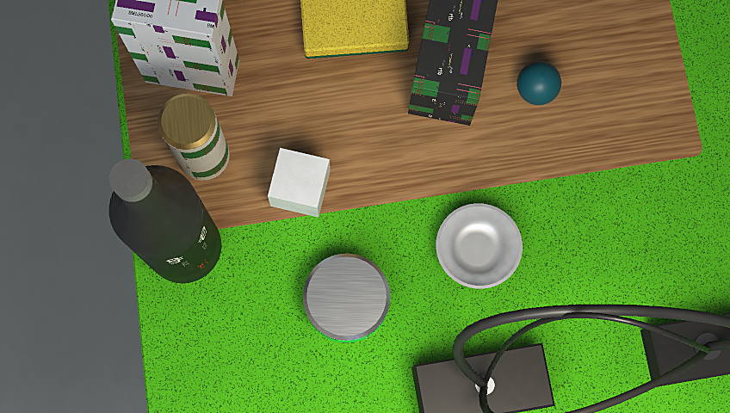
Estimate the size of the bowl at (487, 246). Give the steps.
Actual size ≈ 8.4 cm
Opposite edges: (437, 241), (522, 250)
Size in the image = sqrt((522 - 437)^2 + (250 - 241)^2) = 85 px
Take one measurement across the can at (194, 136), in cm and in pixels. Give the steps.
Actual size ≈ 4.9 cm
Opposite edges: (170, 149), (218, 125)
Size in the image = sqrt((218 - 170)^2 + (149 - 125)^2) = 54 px
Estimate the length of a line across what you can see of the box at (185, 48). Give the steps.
Actual size ≈ 10.7 cm
Opposite edges: (127, 48), (235, 48)
Size in the image = 235 - 127 = 108 px
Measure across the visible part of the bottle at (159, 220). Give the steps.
Actual size ≈ 7.3 cm
Opposite edges: (131, 249), (193, 187)
Size in the image = sqrt((193 - 131)^2 + (249 - 187)^2) = 88 px
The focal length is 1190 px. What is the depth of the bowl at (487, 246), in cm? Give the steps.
Depth = focal length * actual size / size in the image = 1190 * 8.4 / 85 = 117.6 cm
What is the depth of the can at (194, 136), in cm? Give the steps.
Depth = focal length * actual size / size in the image = 1190 * 4.9 / 54 = 108.0 cm
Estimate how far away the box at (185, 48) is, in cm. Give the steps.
Depth = focal length * actual size / size in the image = 1190 * 10.7 / 108 = 117.9 cm
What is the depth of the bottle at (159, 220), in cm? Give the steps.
Depth = focal length * actual size / size in the image = 1190 * 7.3 / 88 = 98.7 cm
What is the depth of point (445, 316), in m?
1.18
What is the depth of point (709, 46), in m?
1.24
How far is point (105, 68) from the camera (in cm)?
221.9
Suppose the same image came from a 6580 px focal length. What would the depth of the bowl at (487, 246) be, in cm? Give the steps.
Depth = focal length * actual size / size in the image = 6580 * 8.4 / 85 = 650.3 cm
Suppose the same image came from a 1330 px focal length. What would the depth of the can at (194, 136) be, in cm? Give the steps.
Depth = focal length * actual size / size in the image = 1330 * 4.9 / 54 = 120.7 cm
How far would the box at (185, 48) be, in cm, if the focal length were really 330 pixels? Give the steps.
Depth = focal length * actual size / size in the image = 330 * 10.7 / 108 = 32.7 cm
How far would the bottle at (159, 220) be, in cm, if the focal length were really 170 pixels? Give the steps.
Depth = focal length * actual size / size in the image = 170 * 7.3 / 88 = 14.1 cm
